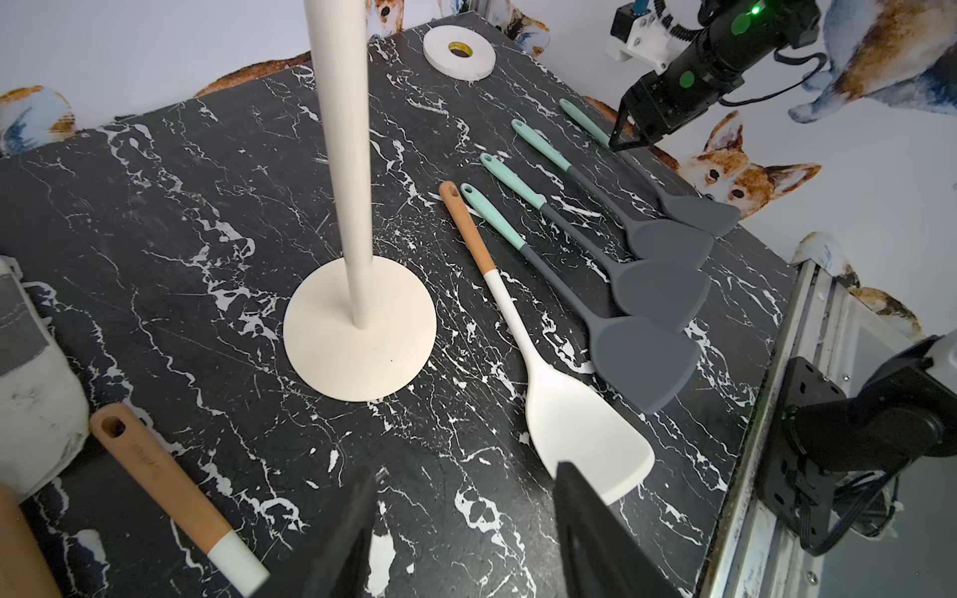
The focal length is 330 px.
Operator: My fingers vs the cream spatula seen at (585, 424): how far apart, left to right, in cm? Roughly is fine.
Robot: 11 cm right
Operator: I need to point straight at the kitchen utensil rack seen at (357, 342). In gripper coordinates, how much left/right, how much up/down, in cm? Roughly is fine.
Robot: 10 cm left, 9 cm down
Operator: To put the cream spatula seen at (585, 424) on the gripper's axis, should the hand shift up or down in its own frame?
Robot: Down
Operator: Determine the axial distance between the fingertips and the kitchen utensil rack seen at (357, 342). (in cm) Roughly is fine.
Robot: About 19 cm
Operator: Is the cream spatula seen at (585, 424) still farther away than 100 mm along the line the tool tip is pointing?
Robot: Yes
